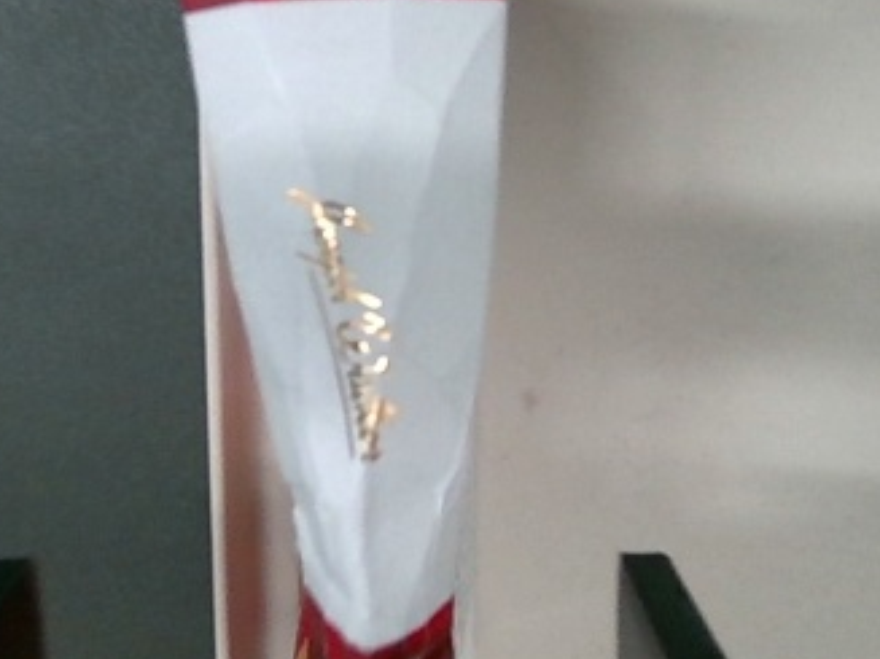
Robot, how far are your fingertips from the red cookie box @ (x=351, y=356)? 2.4 inches
